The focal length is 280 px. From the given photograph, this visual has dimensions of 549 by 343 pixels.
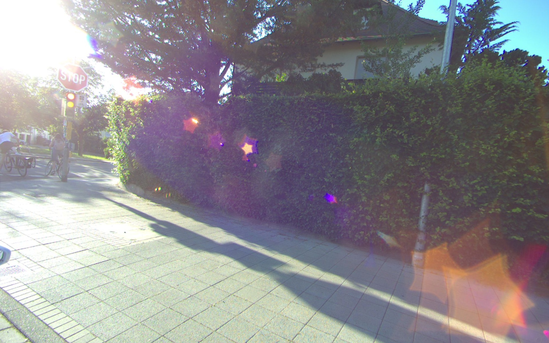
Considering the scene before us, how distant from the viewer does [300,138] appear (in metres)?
5.77

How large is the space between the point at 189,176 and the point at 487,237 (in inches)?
249

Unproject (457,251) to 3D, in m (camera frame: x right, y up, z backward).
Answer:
(2.94, -1.12, -4.55)

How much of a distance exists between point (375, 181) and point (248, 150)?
284cm

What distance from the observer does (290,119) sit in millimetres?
5906

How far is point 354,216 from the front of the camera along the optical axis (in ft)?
17.6

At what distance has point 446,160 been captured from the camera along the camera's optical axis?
4592 mm

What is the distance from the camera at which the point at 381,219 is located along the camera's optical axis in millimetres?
5145

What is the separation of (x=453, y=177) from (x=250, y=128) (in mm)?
4004

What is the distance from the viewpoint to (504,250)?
4.37 meters

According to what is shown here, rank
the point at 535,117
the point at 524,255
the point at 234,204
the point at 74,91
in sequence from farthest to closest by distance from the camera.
1. the point at 74,91
2. the point at 234,204
3. the point at 524,255
4. the point at 535,117

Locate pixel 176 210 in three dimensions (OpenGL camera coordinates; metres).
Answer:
(-2.53, -0.76, -7.18)

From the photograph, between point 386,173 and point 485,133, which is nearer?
point 485,133

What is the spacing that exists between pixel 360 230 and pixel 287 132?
2387 mm

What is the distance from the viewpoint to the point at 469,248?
14.8 ft

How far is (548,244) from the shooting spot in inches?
157

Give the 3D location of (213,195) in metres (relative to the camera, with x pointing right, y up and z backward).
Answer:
(-1.63, -0.42, -7.35)

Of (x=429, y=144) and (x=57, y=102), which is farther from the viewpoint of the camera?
(x=57, y=102)

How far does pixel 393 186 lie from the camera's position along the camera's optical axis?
5022 mm

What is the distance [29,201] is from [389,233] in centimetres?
800

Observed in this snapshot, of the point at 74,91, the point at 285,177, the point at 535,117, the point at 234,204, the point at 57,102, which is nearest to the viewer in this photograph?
the point at 535,117

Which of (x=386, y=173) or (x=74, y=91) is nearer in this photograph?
(x=386, y=173)

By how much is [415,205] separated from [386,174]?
2.28 ft
